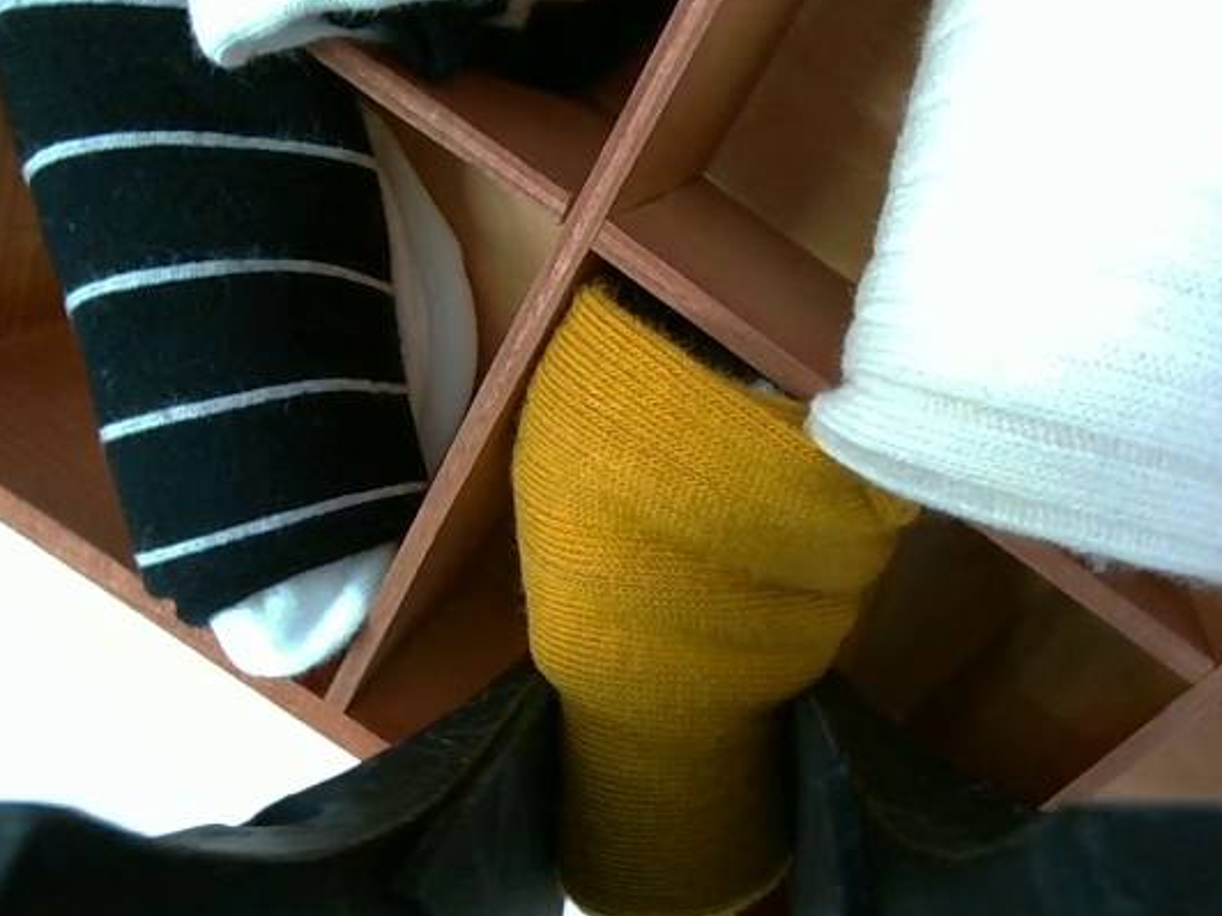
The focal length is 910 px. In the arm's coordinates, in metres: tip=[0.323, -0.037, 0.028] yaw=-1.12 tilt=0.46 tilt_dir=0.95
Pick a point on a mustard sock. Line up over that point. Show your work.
Mustard sock: at (700, 553)
Spot straight below the gripper: (678, 643)
Error right in the picture ≈ 0.013 m
Error up in the picture ≈ 0.035 m
Picture right, in the arm's axes = (cos(yaw), sin(yaw)) = (cos(-1.12), sin(-1.12)) = (0.436, -0.900)
Picture up, in the arm's axes = (-sin(yaw), cos(yaw)) = (0.900, 0.436)
Move = error right × picture right + error up × picture up = 0.013 × (0.436, -0.900) + 0.035 × (0.900, 0.436) = (0.037, 0.004) m
Target = tip + move = (0.323, -0.037) + (0.037, 0.004) = (0.360, -0.033) m
Length of the move = √(0.037² + 0.004²) = 0.037 m
Already lined up (within 0.02 m)? 0.037 ≥ 0.02, so no
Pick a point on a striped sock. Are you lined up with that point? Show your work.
Striped sock: at (210, 201)
Spot straight below the gripper: (678, 643)
Error right in the picture ≈ -0.056 m
Error up in the picture ≈ 0.069 m
Picture right, in the arm's axes = (cos(yaw), sin(yaw)) = (cos(-1.12), sin(-1.12)) = (0.436, -0.900)
Picture up, in the arm's axes = (-sin(yaw), cos(yaw)) = (0.900, 0.436)
Move = error right × picture right + error up × picture up = -0.056 × (0.436, -0.900) + 0.069 × (0.900, 0.436) = (0.038, 0.080) m
Target = tip + move = (0.323, -0.037) + (0.038, 0.080) = (0.361, 0.043) m
Length of the move = √(0.038² + 0.080²) = 0.089 m
Lined up (within 0.02 m)? 0.089 ≥ 0.02, so no
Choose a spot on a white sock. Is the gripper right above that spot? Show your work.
White sock: at (302, 622)
Spot straight below the gripper: (678, 643)
Error right in the picture ≈ -0.049 m
Error up in the picture ≈ 0.014 m
Picture right, in the arm's axes = (cos(yaw), sin(yaw)) = (cos(-1.12), sin(-1.12)) = (0.436, -0.900)
Picture up, in the arm's axes = (-sin(yaw), cos(yaw)) = (0.900, 0.436)
Move = error right × picture right + error up × picture up = -0.049 × (0.436, -0.900) + 0.014 × (0.900, 0.436) = (-0.009, 0.050) m
Target = tip + move = (0.323, -0.037) + (-0.009, 0.050) = (0.314, 0.013) m
Length of the move = √((-0.009)² + 0.050²) = 0.051 m
Lined up (within 0.02 m)? 0.051 ≥ 0.02, so no
